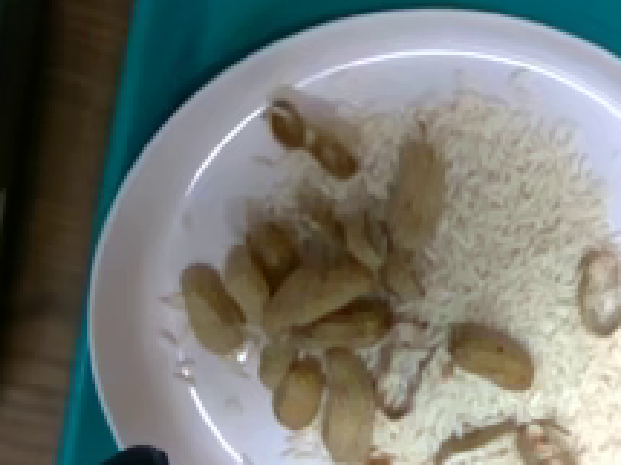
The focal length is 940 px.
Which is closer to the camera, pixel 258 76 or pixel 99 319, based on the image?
pixel 258 76

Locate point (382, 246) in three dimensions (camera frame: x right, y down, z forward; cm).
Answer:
(2.0, 0.4, 25.3)

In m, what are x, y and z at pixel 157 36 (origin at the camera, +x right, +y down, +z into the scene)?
(-0.037, -0.050, 0.249)

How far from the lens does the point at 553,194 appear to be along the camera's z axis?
0.250 m

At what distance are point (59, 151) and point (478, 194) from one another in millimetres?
115

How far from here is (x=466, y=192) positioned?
0.823 feet

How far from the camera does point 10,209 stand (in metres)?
0.278

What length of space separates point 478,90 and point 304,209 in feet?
0.186

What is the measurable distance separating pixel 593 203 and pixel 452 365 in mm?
59

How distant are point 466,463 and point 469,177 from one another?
0.288ft

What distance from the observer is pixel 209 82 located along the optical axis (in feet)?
0.859

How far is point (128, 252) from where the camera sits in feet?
0.882

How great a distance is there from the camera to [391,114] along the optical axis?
0.824 feet

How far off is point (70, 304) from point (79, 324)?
20mm

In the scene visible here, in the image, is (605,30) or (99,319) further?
(99,319)

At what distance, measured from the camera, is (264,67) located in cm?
24.6

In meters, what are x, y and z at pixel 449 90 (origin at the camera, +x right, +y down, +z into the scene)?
(0.037, -0.037, 0.247)

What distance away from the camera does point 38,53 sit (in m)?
0.266

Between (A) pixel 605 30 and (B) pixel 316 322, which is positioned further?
(B) pixel 316 322

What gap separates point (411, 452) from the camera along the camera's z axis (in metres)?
0.282

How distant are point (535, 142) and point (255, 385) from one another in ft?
0.355
